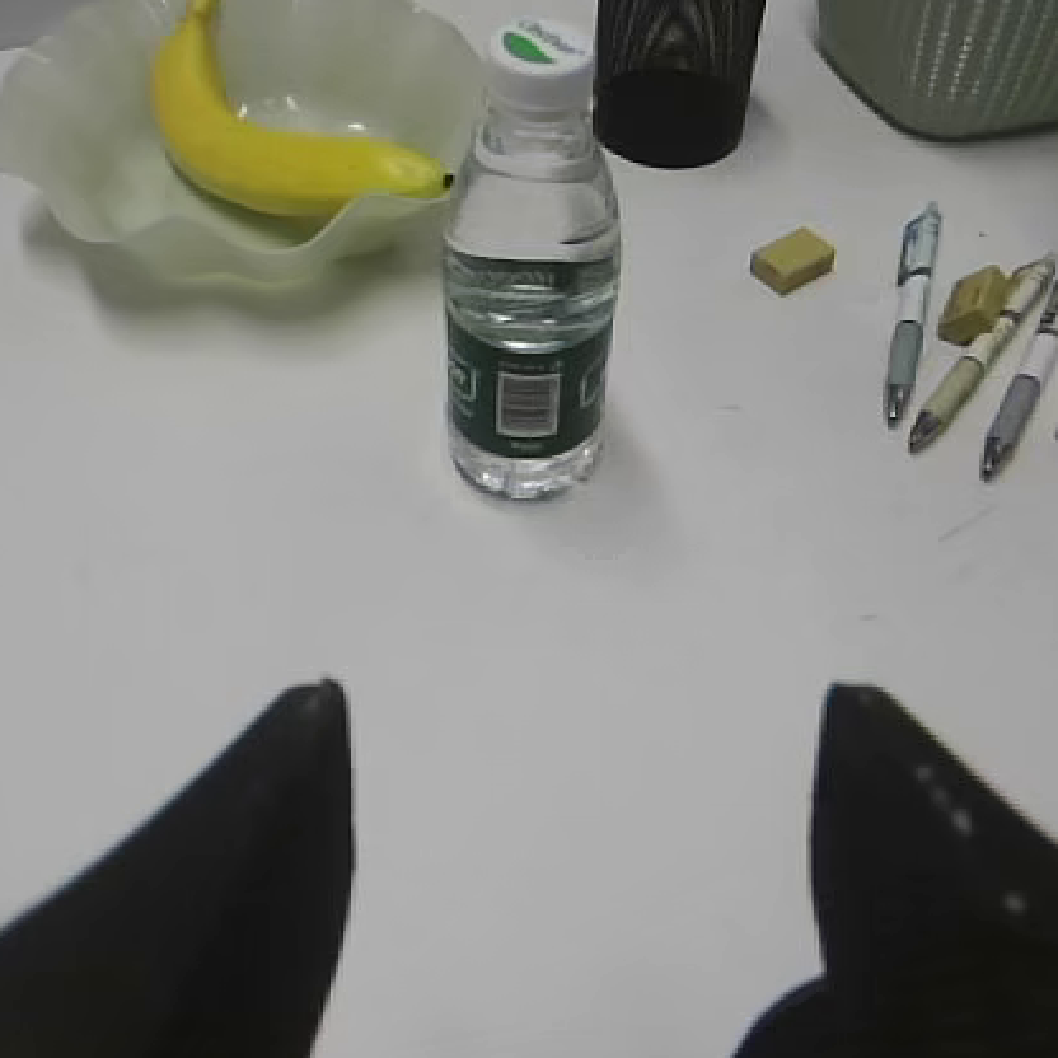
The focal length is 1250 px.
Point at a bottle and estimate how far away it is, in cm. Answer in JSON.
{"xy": [535, 306], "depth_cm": 38.3}
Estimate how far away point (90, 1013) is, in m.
0.07
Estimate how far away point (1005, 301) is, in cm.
53.1
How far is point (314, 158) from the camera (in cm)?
51.7
